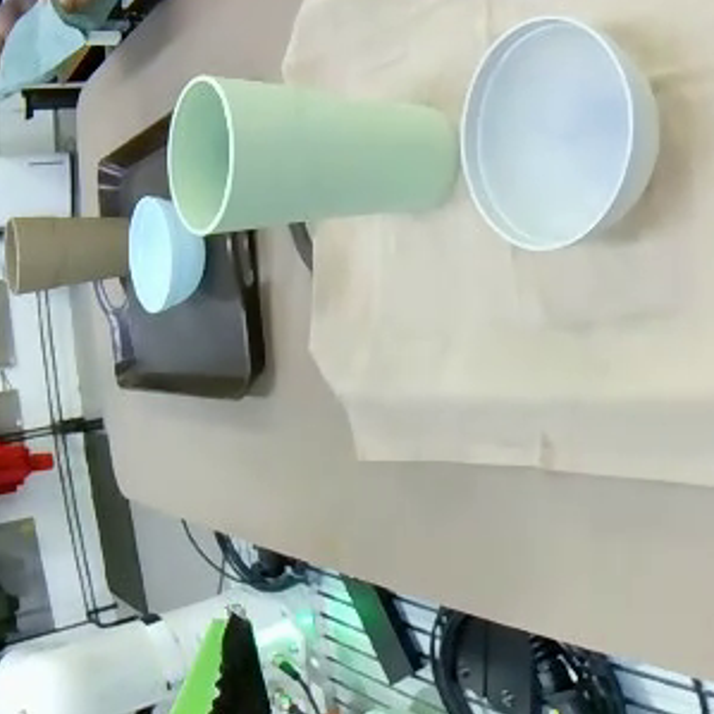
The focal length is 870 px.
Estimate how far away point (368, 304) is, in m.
0.606
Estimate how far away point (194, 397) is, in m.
0.904
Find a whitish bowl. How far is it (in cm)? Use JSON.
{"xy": [559, 130], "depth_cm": 45.1}
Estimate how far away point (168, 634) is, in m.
1.010
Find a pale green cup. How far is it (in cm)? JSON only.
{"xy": [309, 151], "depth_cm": 44.4}
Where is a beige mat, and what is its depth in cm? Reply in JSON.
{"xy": [667, 361], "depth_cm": 41.7}
